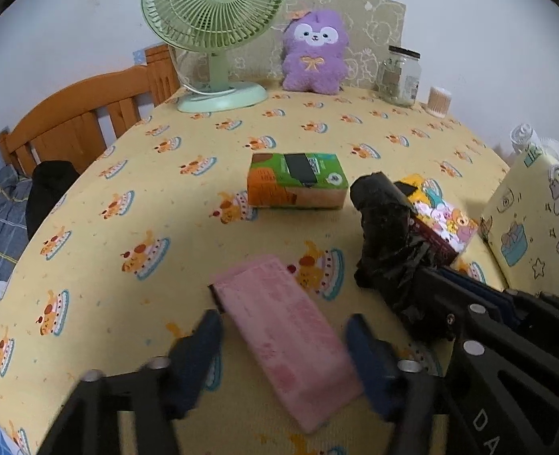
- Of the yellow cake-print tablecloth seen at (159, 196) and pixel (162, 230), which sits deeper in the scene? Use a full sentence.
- Of the yellow cake-print tablecloth seen at (159, 196) and pixel (162, 230), the one farther from the camera is the yellow cake-print tablecloth seen at (159, 196).
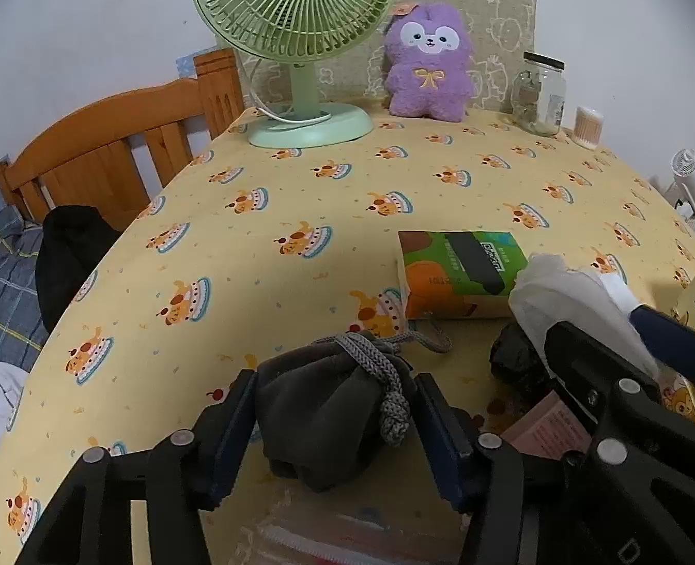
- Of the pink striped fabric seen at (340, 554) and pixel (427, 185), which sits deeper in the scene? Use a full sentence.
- Of the pink striped fabric seen at (340, 554) and pixel (427, 185), the one farther from the camera is pixel (427, 185).
